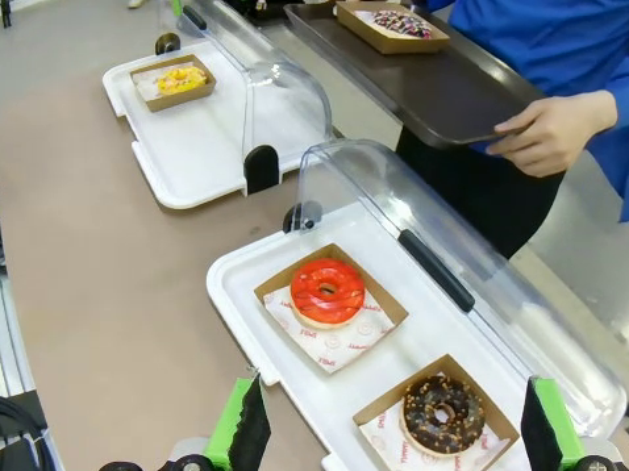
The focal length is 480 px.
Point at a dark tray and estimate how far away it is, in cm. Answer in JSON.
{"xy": [450, 95], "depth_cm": 61.6}
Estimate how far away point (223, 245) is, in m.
0.622
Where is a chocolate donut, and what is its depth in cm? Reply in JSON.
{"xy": [438, 397], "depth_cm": 50.7}
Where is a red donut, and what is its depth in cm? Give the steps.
Position in the image: (327, 287)
Edge pixels: (291, 293), (363, 293)
Size in the image = 363 - 291 = 72 px
True size ≈ 8.7 cm
Distance = focal length × true size / size in the image = 480 × 8.7 / 72 = 58.0 cm
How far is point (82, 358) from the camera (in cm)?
47.9
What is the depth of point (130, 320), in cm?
52.6
